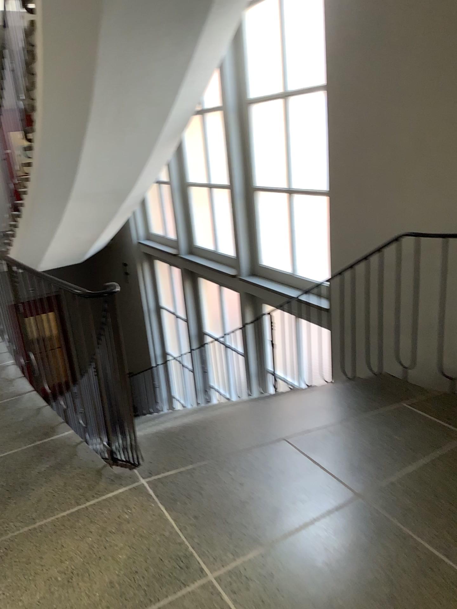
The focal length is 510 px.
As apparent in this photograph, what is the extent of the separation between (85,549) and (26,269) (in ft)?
5.24

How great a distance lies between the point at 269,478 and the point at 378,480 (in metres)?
0.48

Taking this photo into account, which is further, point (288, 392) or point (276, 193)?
point (276, 193)

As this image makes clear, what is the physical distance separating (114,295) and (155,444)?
821mm

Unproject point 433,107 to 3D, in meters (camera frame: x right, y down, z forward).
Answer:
(1.21, -1.16, 3.02)

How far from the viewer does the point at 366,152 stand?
3574mm

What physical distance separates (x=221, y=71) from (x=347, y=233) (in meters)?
1.91

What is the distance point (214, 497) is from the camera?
7.32ft

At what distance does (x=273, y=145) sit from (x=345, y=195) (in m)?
1.30

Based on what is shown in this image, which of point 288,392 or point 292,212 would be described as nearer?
point 288,392

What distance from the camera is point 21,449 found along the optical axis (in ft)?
8.96

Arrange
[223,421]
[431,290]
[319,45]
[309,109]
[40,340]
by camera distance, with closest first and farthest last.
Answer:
[223,421]
[40,340]
[431,290]
[319,45]
[309,109]

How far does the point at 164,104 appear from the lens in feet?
15.0

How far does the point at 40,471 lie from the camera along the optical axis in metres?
2.53

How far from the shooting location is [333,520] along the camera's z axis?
6.67 feet

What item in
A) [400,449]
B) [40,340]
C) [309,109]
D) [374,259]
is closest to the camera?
[400,449]

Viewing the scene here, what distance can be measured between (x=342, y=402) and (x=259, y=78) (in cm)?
328

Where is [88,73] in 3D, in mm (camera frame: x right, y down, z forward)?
(-1097, -1778, 3939)

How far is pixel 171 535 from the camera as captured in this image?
2041 millimetres

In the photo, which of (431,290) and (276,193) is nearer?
(431,290)

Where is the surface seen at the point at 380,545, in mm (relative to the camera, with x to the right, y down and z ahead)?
(566, 905, 1897)

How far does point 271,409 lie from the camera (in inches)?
115

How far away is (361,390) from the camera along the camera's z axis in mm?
3064
